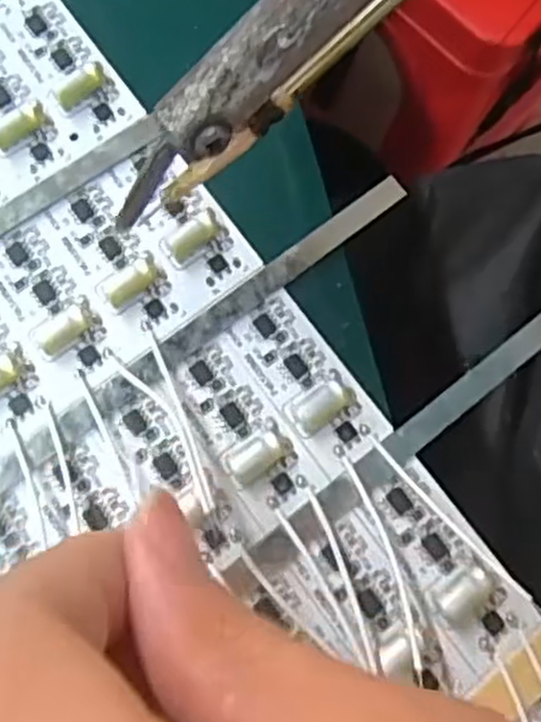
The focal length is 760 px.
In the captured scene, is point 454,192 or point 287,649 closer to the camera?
point 287,649

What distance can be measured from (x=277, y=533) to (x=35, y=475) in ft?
0.17

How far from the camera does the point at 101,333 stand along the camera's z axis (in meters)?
0.17

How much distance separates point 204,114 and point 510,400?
23.9 cm

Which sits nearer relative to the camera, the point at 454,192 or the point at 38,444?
the point at 38,444

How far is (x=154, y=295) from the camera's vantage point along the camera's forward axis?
0.567 feet

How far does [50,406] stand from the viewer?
166 mm

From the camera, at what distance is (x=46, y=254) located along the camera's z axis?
17.0 centimetres

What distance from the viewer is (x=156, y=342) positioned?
171mm

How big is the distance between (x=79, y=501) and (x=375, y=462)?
2.52 inches

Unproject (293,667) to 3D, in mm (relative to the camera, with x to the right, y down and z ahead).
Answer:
(2, 37, 104)

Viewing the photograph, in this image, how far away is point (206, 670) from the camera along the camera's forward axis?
0.343 ft

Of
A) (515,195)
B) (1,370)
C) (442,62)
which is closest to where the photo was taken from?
(1,370)

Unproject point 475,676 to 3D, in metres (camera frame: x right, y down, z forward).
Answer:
(0.039, 0.061, 0.171)

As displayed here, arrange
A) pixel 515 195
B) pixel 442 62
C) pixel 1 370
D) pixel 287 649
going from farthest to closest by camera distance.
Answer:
pixel 442 62 > pixel 515 195 > pixel 1 370 > pixel 287 649

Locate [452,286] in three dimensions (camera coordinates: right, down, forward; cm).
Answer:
(8.0, -3.5, 35.0)

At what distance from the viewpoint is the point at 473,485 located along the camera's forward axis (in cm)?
32.2

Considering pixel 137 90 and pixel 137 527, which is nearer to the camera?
pixel 137 527

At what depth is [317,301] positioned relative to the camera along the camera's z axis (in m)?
0.18

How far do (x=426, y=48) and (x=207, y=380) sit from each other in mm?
592

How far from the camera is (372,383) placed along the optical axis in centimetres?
17.9

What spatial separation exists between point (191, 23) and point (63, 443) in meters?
0.11

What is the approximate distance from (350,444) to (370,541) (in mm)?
20
